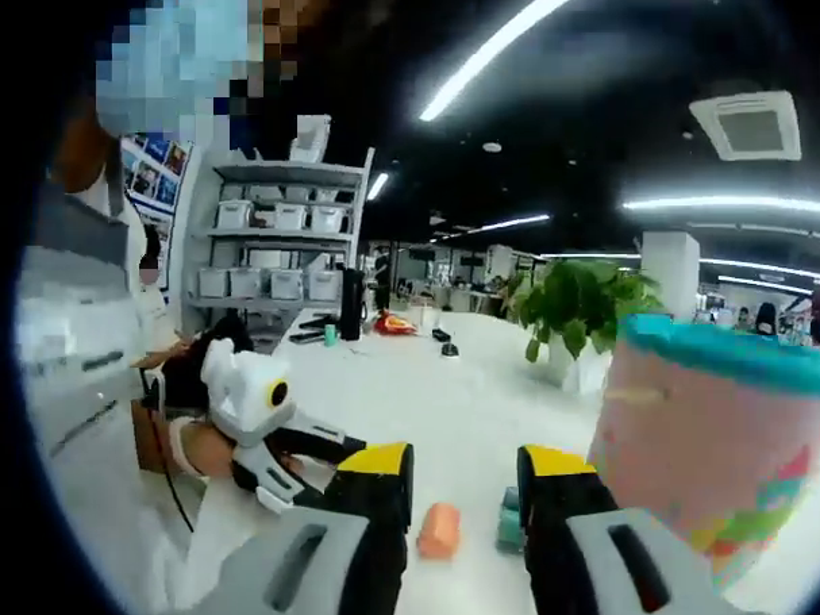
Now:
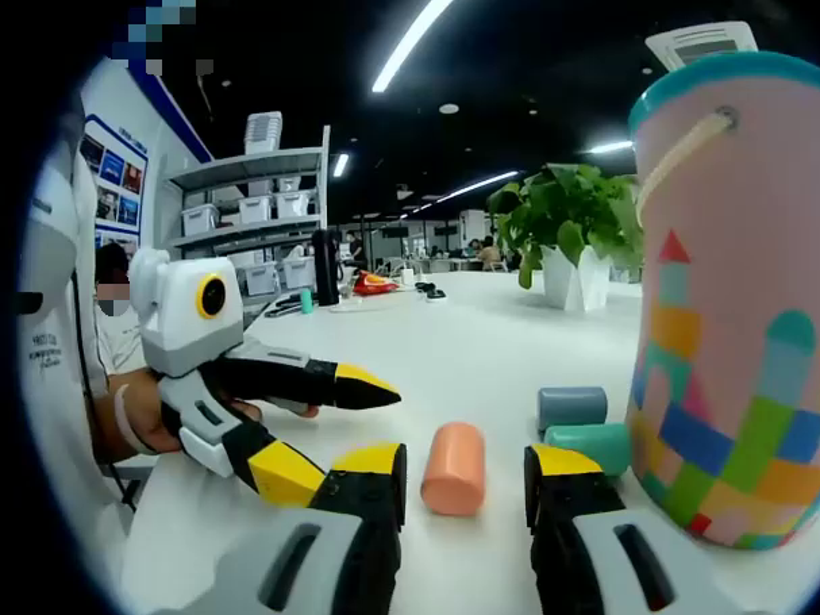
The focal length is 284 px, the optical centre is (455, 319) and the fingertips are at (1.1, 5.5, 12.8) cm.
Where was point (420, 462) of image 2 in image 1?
[417, 521]
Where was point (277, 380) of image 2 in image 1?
[319, 446]
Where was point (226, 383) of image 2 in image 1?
[278, 444]
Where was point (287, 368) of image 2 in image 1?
[328, 442]
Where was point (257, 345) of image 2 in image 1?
[304, 417]
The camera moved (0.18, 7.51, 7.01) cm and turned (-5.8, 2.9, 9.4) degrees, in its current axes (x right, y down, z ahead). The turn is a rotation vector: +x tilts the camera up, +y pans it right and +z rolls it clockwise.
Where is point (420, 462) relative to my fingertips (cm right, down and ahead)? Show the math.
Same point in image 1: (417, 521)
Lens distortion: too large to triangulate
Depth by eye ≈ 15.2 cm
Right of the camera ≈ -2.0 cm
Down from the camera ≈ 8.5 cm
Offset = (right, down, depth) − fingertips = (-2.0, 8.5, 15.2) − (1.1, 5.5, 12.8) = (-3.1, 3.0, 2.4) cm
Would closing now pinch that exact spot? no
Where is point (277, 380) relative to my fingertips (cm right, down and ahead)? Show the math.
Same point in image 1: (319, 446)
Lens distortion: too large to triangulate
Depth by eye ≈ 16.3 cm
Right of the camera ≈ -12.1 cm
Down from the camera ≈ 4.2 cm
Offset = (right, down, depth) − fingertips = (-12.1, 4.2, 16.3) − (1.1, 5.5, 12.8) = (-13.2, -1.3, 3.5) cm
Would closing now pinch that exact spot? no
